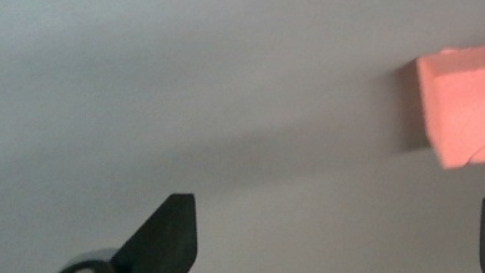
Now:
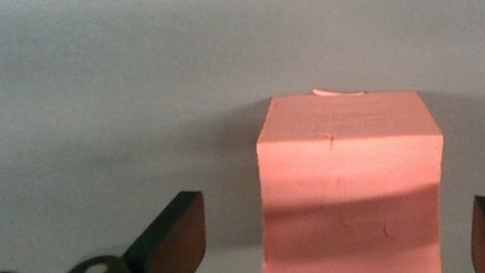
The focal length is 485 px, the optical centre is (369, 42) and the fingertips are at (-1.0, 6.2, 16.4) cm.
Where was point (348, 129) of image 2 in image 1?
[478, 64]
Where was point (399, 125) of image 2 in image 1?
out of view
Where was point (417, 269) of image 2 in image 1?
out of view
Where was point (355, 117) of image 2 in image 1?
[479, 58]
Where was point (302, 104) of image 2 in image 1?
[440, 57]
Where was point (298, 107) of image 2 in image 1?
[439, 59]
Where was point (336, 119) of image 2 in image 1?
[467, 61]
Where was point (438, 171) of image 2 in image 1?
out of view
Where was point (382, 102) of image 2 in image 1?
out of view
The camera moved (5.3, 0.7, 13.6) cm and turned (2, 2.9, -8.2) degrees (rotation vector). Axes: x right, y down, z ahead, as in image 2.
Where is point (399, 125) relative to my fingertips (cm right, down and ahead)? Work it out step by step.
Same point in image 1: out of view, so can't triangulate
Estimated depth ≈ 17.0 cm
Right of the camera = (x − centre x) × depth / focal length = (399 − 369) × 17.0 / 485 = 1.1 cm
Down from the camera = (y − centre y) × depth / focal length = (125 − 42) × 17.0 / 485 = 2.9 cm
From the fingertips = (right, down, depth) − fingertips = (1.1, 2.9, 17.0) − (-1.0, 6.2, 16.4) = (2.1, -3.3, 0.6) cm
Between the fingers? no
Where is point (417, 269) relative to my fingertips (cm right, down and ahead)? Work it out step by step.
Same point in image 1: out of view, so can't triangulate
Estimated depth ≈ 16.2 cm
Right of the camera = (x − centre x) × depth / focal length = (417 − 369) × 16.2 / 485 = 1.6 cm
Down from the camera = (y − centre y) × depth / focal length = (269 − 42) × 16.2 / 485 = 7.6 cm
From the fingertips = (right, down, depth) − fingertips = (1.6, 7.6, 16.2) − (-1.0, 6.2, 16.4) = (2.6, 1.4, -0.2) cm
Between the fingers? maybe
